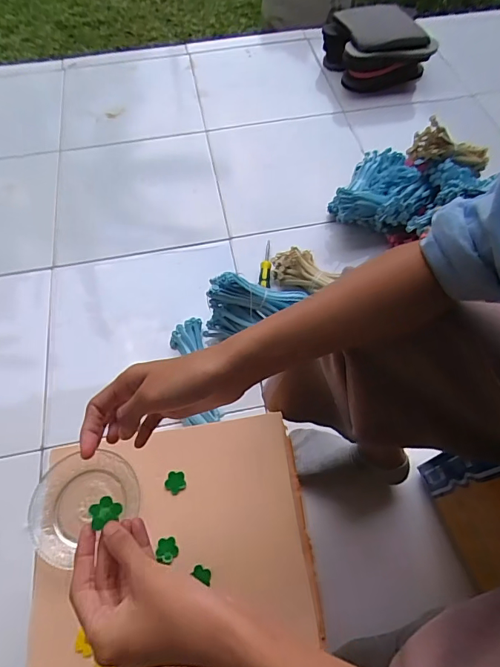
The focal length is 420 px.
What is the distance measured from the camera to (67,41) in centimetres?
170.5

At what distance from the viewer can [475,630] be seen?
1.147ft

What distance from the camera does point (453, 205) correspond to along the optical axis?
0.328 m

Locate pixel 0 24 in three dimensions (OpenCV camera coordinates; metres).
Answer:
(-1.036, -1.279, 1.697)

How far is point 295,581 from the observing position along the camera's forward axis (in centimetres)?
44.7

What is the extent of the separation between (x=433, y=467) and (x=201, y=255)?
635 mm

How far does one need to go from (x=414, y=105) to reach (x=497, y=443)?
1.119 metres

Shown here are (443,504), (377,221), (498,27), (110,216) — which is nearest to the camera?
(443,504)

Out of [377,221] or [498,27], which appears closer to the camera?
[377,221]

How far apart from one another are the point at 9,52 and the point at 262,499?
203.7 centimetres

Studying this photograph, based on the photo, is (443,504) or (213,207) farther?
(213,207)

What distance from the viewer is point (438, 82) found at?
118.3cm

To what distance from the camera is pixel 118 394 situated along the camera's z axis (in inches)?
13.10

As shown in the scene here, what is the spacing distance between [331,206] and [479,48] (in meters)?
0.835

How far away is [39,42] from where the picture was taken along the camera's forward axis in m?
1.706

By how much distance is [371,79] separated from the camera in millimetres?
1102

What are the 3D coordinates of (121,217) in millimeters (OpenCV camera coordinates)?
(-532, -482, 1733)

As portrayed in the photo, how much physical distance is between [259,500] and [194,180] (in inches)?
57.06

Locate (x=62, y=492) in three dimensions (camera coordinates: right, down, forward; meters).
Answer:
(-0.206, 0.173, 0.477)

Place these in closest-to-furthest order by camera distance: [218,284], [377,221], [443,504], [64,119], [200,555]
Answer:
[200,555]
[443,504]
[218,284]
[377,221]
[64,119]

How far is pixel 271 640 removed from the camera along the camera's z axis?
25.2 cm

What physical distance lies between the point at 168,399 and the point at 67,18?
2.167 m

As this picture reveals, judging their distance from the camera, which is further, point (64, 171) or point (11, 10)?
point (11, 10)
